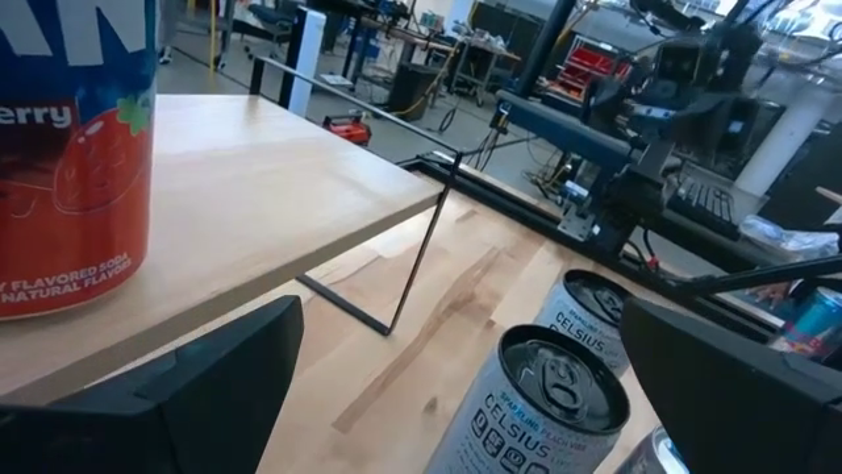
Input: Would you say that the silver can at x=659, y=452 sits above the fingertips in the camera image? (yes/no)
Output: no
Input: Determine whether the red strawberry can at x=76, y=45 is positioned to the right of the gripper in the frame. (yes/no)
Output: no
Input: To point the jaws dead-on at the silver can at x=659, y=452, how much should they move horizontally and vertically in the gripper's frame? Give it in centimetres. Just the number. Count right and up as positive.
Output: [9.0, -9.1]
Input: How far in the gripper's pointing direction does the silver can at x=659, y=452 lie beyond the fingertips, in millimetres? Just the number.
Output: 43
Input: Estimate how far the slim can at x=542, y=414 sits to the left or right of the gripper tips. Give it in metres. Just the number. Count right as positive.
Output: 0.030
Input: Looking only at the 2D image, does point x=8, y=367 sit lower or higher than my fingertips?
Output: lower
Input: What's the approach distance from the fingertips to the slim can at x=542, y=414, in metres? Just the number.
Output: 0.018
